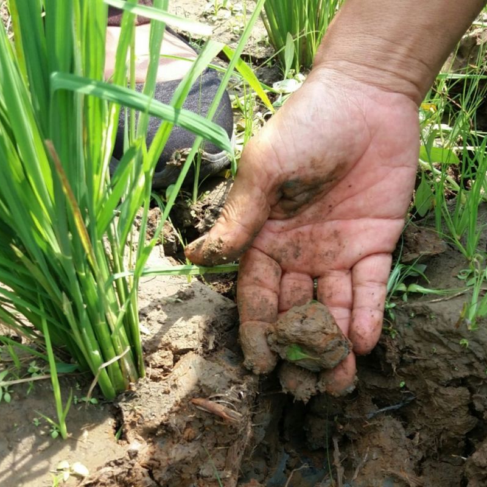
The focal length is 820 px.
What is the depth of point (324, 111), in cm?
59.5
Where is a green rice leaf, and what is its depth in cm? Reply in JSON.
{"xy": [144, 106], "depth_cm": 38.1}
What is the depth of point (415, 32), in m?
0.605
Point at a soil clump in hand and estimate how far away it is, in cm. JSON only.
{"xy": [309, 338], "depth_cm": 54.0}
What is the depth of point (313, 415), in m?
0.603
